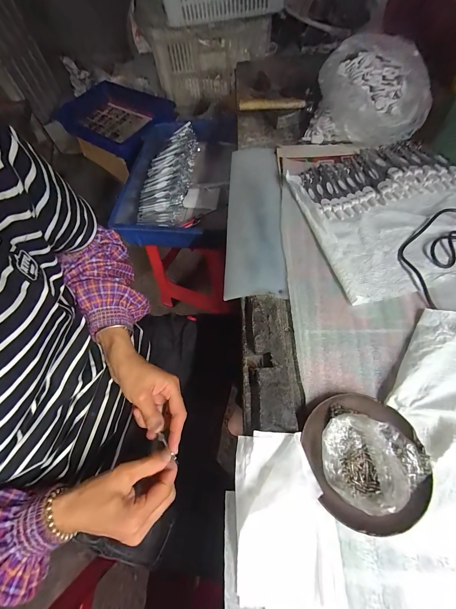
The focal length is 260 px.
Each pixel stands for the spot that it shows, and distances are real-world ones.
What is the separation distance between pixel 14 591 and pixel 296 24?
1767 millimetres

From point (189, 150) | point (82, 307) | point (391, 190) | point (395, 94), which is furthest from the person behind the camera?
point (189, 150)

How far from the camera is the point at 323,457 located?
0.834ft

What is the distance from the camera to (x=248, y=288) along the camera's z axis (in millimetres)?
372

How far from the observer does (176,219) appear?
0.661 m

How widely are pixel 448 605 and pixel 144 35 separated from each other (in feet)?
5.080

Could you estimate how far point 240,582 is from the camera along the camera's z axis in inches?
9.05

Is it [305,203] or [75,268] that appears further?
[305,203]

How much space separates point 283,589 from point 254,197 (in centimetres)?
51.3

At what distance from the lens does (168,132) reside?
0.771m

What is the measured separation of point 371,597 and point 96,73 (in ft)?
8.684

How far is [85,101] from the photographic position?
120.2 cm

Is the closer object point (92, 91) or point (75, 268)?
point (75, 268)

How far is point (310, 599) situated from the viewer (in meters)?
0.222

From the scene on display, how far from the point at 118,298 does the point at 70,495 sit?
22.8 centimetres

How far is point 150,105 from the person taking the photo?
102.7 centimetres

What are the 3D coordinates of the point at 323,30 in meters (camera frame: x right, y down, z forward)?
(0.392, -1.124, 1.065)

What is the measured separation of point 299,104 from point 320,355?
1.725 feet

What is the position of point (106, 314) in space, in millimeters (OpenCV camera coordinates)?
(-167, 14, 356)

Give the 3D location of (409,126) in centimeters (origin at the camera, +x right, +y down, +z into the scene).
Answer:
(32.7, -32.0, 46.6)

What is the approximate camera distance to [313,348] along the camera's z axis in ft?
1.074

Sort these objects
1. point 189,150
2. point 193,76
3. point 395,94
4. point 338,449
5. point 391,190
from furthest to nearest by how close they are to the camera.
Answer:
point 193,76 > point 189,150 > point 395,94 > point 391,190 > point 338,449
